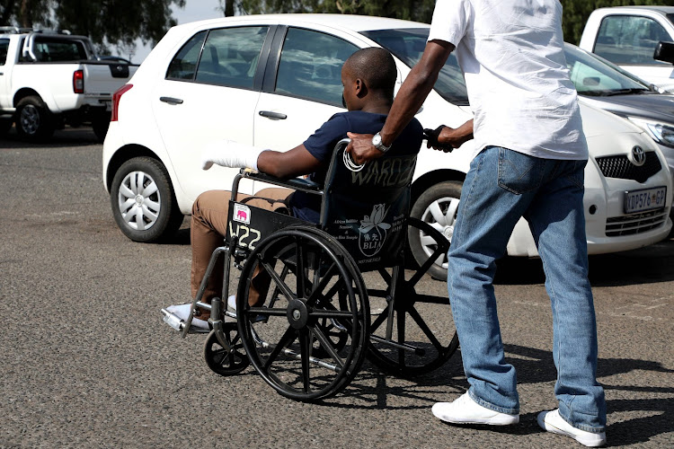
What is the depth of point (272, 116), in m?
6.578
